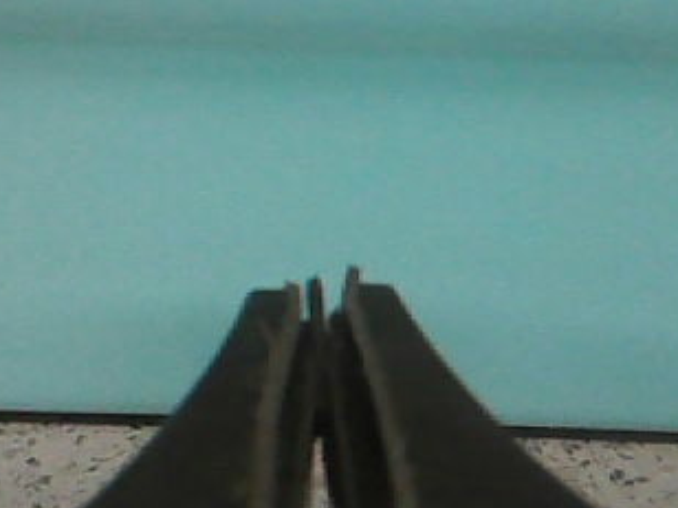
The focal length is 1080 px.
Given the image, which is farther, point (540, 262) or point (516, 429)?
point (516, 429)

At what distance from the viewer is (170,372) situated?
0.730 feet

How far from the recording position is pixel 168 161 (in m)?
0.19

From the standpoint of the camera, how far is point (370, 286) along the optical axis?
12.0 cm

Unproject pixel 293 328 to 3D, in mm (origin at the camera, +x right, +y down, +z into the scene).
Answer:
(-5, 8, 112)

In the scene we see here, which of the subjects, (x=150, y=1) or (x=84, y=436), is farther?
(x=84, y=436)

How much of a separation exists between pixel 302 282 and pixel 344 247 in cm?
1.1

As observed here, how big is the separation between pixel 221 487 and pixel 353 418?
0.091ft

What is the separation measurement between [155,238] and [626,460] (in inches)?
4.18

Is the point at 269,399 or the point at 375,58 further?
the point at 375,58

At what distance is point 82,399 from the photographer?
22.7 centimetres

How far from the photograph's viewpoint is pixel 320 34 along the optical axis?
0.18 m

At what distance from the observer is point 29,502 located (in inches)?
8.41

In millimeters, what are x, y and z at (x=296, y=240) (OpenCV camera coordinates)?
(-8, -2, 202)

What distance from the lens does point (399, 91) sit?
183 mm

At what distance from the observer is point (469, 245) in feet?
0.67

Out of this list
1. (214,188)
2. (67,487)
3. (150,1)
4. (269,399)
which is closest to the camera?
(269,399)

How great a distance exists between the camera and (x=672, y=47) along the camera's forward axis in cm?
17.9

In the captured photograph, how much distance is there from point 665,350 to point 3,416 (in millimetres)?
136

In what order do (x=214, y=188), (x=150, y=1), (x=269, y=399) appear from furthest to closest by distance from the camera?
1. (x=214, y=188)
2. (x=150, y=1)
3. (x=269, y=399)

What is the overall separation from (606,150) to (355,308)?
92mm

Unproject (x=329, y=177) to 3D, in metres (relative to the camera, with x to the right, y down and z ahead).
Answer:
(-0.002, -0.014, 0.194)
